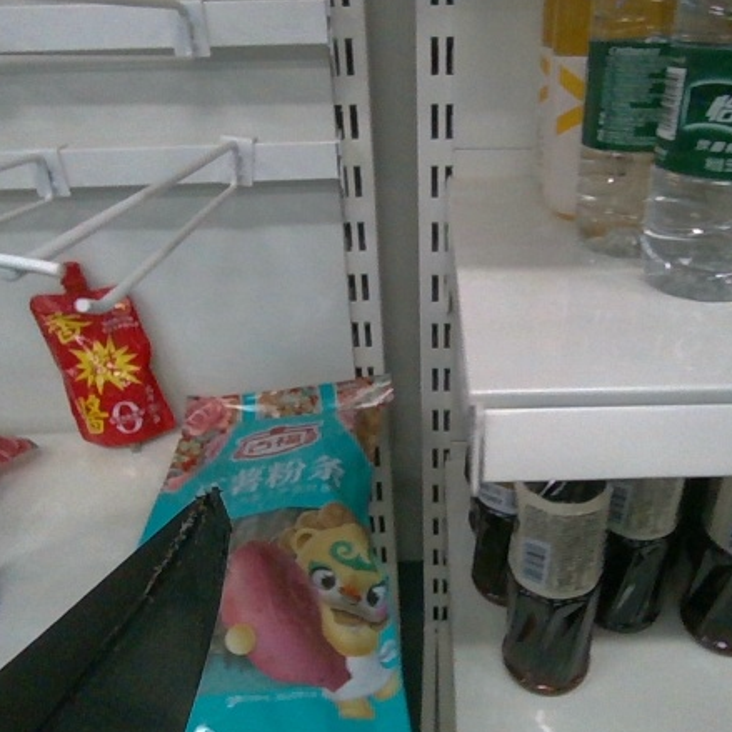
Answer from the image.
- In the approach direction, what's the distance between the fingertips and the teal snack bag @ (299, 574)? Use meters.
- That'd be 0.237 m.
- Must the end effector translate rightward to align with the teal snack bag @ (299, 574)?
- No.
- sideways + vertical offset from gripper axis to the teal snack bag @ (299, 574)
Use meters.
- Move 0.098 m left and 0.271 m down.
